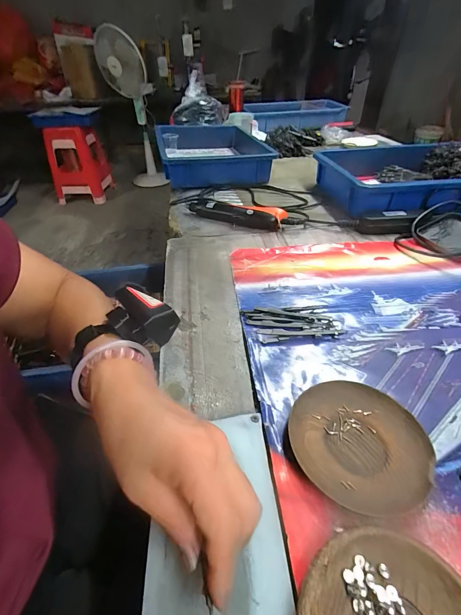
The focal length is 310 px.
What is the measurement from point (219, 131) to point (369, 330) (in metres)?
0.998

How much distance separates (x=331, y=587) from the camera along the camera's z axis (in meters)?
0.197

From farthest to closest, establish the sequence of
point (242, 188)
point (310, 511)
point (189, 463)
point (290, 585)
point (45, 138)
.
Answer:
point (45, 138) → point (242, 188) → point (310, 511) → point (290, 585) → point (189, 463)

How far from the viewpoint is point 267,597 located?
0.641 feet

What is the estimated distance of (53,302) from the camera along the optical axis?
0.320 m

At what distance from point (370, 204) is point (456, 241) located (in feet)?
0.547

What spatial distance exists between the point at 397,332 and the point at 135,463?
0.340m

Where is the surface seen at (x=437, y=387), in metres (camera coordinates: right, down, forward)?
(0.215, 0.083, 0.326)

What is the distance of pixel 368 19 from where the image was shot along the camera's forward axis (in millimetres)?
1977

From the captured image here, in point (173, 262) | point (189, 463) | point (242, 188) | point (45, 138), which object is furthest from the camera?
point (45, 138)

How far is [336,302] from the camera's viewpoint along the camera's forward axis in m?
0.437

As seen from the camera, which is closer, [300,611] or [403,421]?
[300,611]

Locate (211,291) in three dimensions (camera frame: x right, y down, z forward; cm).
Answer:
(-2.8, -2.4, 46.7)

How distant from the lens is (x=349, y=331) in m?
0.392

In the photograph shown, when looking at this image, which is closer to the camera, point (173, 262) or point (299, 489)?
point (299, 489)

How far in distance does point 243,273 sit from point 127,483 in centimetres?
36.4

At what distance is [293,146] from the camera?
105.9cm

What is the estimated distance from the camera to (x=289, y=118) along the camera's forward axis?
4.338 feet

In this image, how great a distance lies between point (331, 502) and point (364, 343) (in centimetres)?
19.2

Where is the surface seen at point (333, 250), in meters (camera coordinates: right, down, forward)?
(0.182, -0.100, 0.552)

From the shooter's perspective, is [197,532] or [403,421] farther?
[403,421]

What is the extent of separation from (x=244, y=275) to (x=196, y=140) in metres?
0.842

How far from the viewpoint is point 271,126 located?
54.28 inches
